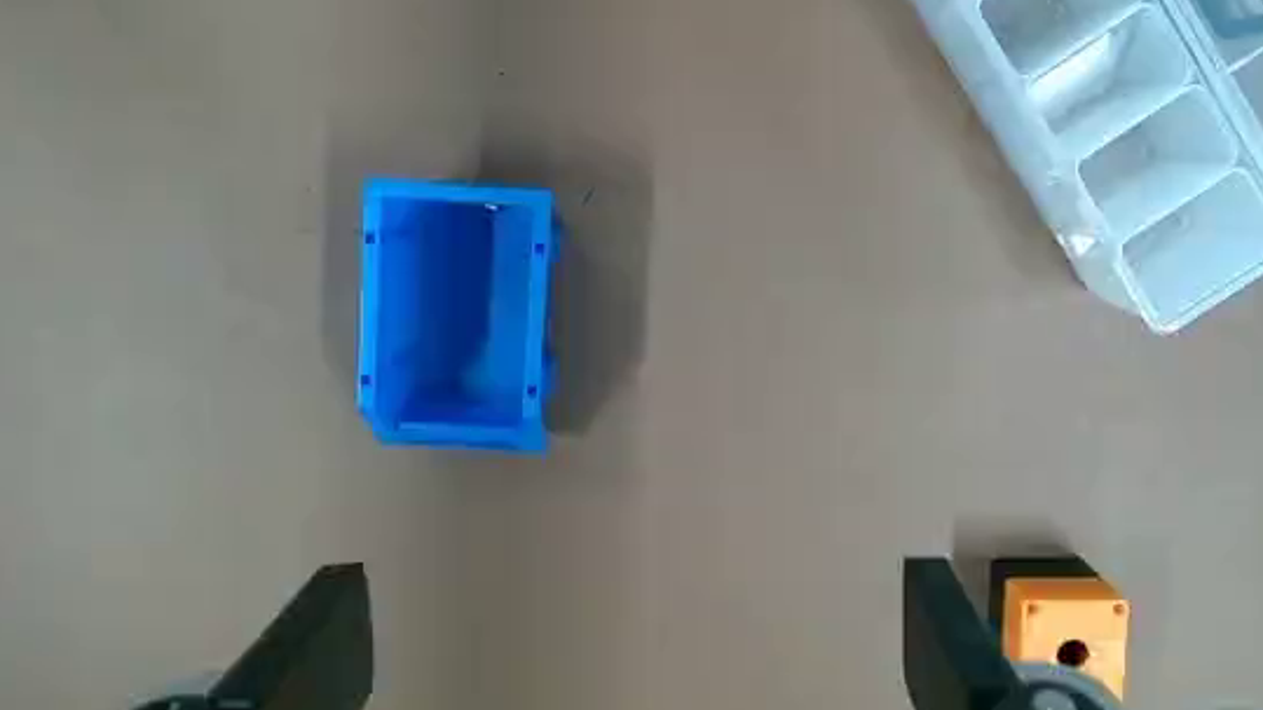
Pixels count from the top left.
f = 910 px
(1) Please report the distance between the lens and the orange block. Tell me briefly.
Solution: Roughly 59.9 cm from the viewpoint.
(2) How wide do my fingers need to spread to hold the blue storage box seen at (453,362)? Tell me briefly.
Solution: I'd put it at 11.2 cm.
